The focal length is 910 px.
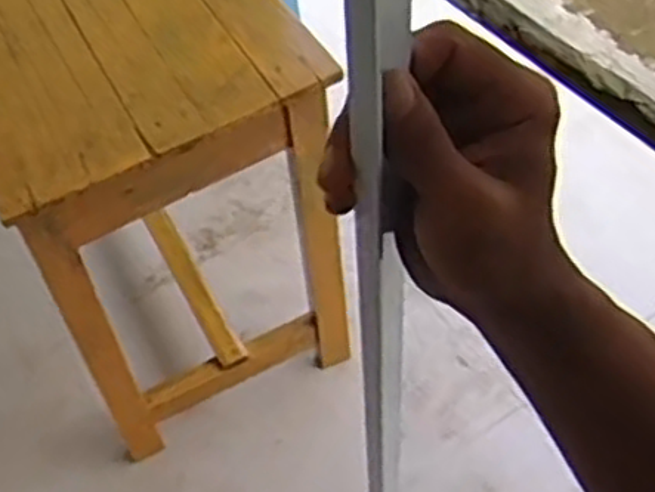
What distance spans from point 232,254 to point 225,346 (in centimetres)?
34.5

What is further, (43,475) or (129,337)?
(129,337)

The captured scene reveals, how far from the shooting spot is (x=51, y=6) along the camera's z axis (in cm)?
126.4

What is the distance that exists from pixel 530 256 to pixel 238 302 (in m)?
1.503

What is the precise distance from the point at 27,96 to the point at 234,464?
0.736 meters

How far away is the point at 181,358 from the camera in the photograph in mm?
1849

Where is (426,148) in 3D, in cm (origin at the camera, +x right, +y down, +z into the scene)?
(3.5, -3.6, 33.5)

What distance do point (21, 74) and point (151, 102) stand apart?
0.202m

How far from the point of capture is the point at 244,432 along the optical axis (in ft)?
5.169

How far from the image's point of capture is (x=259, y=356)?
5.136 ft

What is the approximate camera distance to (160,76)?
114.2cm

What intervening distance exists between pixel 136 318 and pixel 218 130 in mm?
832

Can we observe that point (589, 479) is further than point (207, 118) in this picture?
No

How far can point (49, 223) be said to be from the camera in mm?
1109

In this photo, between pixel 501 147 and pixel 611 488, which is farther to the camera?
pixel 611 488

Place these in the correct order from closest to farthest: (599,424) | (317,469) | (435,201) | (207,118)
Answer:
(435,201) < (599,424) < (207,118) < (317,469)

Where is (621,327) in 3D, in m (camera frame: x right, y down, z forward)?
(0.127, 0.034, 0.417)

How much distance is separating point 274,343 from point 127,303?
413 mm

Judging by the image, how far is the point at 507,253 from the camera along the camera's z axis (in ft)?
1.185

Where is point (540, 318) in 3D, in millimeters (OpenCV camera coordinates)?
(86, 29, 389)

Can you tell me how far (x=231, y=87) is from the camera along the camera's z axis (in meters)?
1.116

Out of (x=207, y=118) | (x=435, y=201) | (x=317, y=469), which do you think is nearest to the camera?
(x=435, y=201)

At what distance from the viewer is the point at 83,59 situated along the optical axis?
3.881ft
